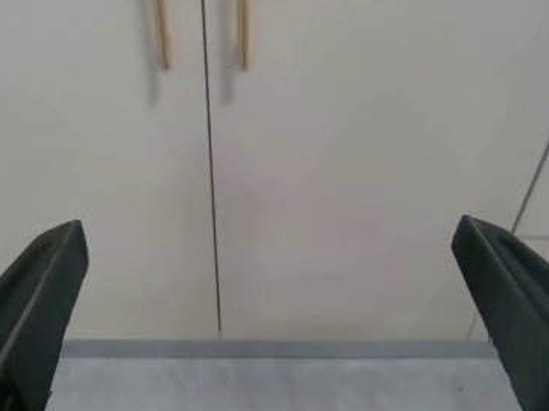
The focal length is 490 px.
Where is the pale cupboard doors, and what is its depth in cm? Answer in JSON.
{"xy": [360, 161], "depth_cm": 60.5}
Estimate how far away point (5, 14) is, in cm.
49.7
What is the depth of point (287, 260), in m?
0.71
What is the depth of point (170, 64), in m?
0.53
